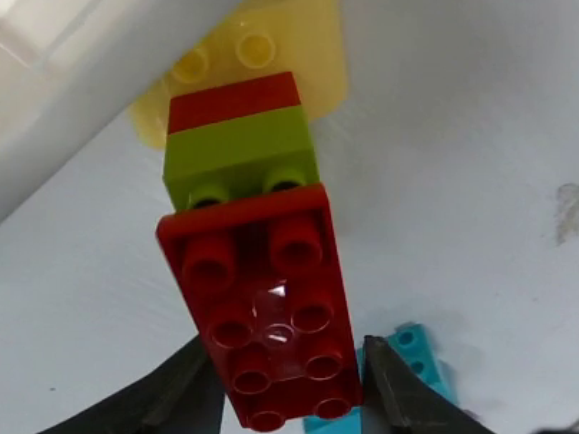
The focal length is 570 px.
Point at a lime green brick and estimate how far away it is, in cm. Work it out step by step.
Position in the image: (240, 156)
Edges: (164, 174), (311, 142)
Apparent size = sqrt((311 - 164)^2 + (174 - 142)^2) = 150 px
Real size: about 2.8 cm
Distance from the camera = focal length * real size / apparent size = 570 * 2.8 / 150 = 10.6 cm
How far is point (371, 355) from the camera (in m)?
0.12
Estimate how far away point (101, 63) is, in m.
0.06
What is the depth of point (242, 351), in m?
0.12
